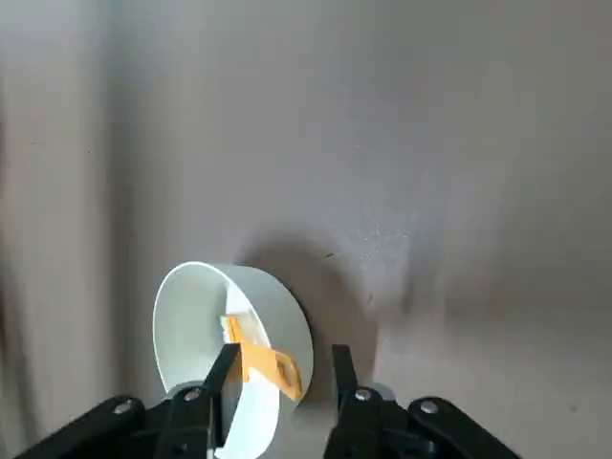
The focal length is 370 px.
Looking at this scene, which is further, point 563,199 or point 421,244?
point 421,244

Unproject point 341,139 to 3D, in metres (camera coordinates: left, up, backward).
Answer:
(-0.018, 0.049, -0.195)

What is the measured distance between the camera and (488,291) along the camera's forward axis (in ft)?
0.52

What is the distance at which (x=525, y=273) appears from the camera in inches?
5.89

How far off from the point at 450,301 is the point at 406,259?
0.091 feet

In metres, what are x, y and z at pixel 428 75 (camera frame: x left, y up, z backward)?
(-0.054, 0.070, -0.164)

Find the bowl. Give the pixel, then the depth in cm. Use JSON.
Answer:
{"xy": [289, 308], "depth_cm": 21.0}

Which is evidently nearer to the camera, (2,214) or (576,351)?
(576,351)

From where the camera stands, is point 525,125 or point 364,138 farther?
point 364,138

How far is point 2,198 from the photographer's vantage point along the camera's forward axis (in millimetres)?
600

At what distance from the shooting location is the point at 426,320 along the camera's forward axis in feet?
0.58

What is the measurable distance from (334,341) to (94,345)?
350 millimetres

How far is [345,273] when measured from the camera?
0.666 ft

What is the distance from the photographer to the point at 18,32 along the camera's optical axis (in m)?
0.47

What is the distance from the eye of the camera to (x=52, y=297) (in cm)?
50.4

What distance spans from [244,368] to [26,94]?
0.49 metres

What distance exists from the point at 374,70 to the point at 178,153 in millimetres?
172

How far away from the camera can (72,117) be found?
40.0 cm
